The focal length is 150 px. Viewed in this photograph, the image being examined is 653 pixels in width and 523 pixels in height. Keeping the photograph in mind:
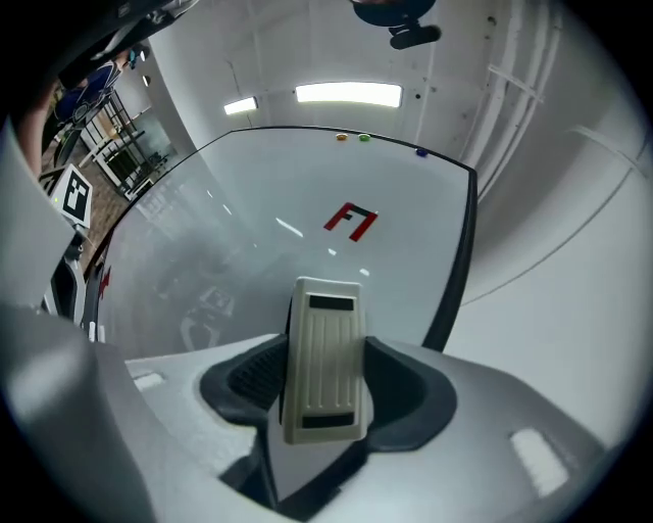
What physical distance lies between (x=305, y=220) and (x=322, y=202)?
40 mm

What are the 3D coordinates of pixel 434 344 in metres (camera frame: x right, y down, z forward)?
(0.095, 0.074, 0.112)

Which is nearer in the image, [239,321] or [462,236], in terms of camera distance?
[239,321]

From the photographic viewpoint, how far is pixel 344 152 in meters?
0.30

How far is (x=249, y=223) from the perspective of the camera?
0.688 feet

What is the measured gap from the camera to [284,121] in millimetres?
2381

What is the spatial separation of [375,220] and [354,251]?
57 millimetres

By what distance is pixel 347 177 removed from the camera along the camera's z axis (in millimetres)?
245

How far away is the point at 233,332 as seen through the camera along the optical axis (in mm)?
134

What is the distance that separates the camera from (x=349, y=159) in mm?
280

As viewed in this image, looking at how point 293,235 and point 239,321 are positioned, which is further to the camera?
point 293,235

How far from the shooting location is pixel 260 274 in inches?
6.47

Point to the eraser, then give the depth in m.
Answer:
(323, 359), 0.088 m

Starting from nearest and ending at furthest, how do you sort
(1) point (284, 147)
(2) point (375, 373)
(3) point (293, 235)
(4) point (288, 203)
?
(2) point (375, 373) → (3) point (293, 235) → (4) point (288, 203) → (1) point (284, 147)

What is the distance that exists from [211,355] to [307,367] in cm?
5.6

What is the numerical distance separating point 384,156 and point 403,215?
183 millimetres

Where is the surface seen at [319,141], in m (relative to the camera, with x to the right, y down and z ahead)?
(-0.021, -0.323, 0.354)

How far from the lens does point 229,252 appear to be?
7.30 inches
